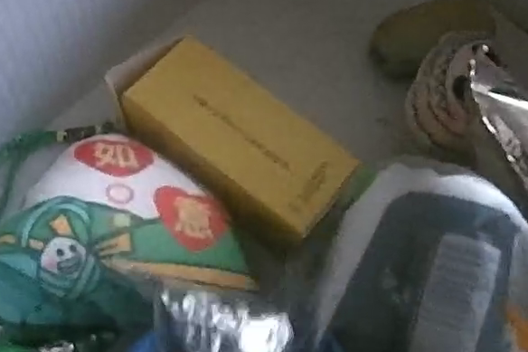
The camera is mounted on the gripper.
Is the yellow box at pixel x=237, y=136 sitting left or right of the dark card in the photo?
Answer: left
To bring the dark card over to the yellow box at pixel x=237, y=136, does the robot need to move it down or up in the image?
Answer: up
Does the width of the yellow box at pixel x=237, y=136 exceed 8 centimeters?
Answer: Nope
